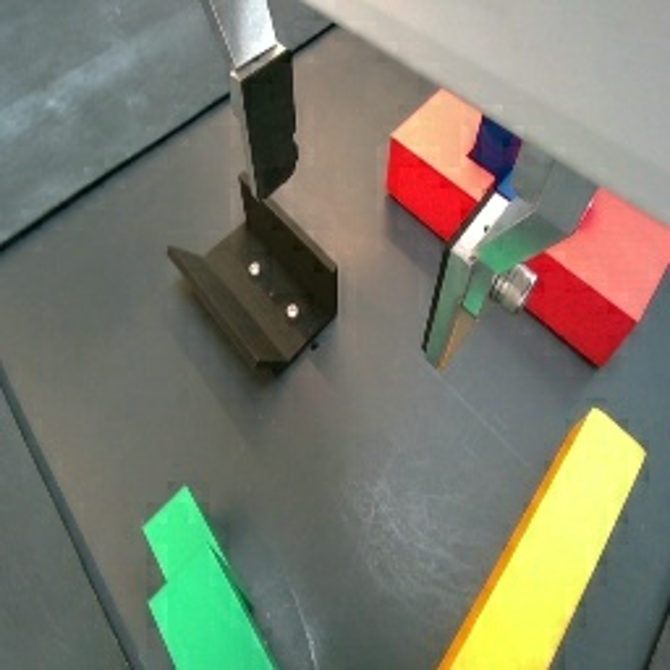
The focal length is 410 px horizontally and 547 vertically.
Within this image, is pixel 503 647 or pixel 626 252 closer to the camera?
pixel 503 647

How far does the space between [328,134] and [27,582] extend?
15.91 inches

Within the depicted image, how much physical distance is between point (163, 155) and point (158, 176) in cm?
2.6

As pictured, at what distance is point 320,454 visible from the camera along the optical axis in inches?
12.02

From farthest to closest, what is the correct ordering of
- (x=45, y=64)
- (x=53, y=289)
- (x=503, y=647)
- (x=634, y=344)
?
(x=45, y=64) > (x=53, y=289) > (x=634, y=344) > (x=503, y=647)

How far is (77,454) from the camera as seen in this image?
1.004 feet

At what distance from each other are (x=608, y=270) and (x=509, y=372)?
93 millimetres

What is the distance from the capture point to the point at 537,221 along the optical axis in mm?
91

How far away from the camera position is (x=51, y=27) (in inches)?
15.89

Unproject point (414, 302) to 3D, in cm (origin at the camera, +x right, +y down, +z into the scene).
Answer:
(7.8, -2.2, 36.5)

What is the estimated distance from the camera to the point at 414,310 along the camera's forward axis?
36.1cm

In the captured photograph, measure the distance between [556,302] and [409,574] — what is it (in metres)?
0.202

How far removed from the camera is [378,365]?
0.337 m

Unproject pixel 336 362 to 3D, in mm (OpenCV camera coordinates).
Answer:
(7, 17, 339)

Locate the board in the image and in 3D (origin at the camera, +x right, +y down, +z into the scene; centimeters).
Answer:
(600, 276), at (20.7, -3.3, 30.7)

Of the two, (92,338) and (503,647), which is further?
(92,338)

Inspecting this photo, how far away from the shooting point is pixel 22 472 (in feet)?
0.937

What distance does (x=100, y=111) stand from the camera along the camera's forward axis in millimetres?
428

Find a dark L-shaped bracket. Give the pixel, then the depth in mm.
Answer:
(257, 286), 366 mm
